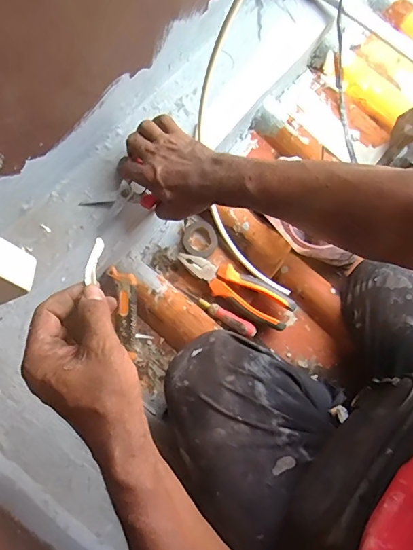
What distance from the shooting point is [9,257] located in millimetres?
412

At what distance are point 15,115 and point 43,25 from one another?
0.097m

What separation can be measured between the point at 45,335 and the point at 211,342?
0.203 metres

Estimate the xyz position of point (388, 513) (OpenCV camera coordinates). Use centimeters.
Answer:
(13.8, 18.1, 31.8)

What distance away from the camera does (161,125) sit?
559 millimetres

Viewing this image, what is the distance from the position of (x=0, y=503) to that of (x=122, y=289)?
0.955ft

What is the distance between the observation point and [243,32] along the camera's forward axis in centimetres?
69.9

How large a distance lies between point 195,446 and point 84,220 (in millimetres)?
338

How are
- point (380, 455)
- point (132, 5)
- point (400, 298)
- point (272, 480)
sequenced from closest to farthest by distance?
point (380, 455), point (272, 480), point (132, 5), point (400, 298)

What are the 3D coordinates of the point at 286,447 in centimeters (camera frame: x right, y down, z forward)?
(8.5, 18.3, 44.7)

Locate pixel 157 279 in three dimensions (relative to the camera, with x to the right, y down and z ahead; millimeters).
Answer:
(-75, 7, 646)

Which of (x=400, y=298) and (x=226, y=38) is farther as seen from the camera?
(x=226, y=38)

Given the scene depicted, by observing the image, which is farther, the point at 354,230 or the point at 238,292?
the point at 238,292

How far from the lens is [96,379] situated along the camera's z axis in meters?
0.316

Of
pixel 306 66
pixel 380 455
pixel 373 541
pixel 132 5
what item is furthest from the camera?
pixel 306 66

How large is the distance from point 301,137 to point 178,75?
0.226 metres

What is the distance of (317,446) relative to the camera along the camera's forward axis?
0.449m

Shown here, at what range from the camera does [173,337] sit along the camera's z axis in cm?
63.1

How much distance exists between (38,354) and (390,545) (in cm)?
29.7

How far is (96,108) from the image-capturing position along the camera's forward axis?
565 mm

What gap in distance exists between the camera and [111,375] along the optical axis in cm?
31.9

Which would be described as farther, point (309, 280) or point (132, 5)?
point (309, 280)

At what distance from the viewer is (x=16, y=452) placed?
504 millimetres
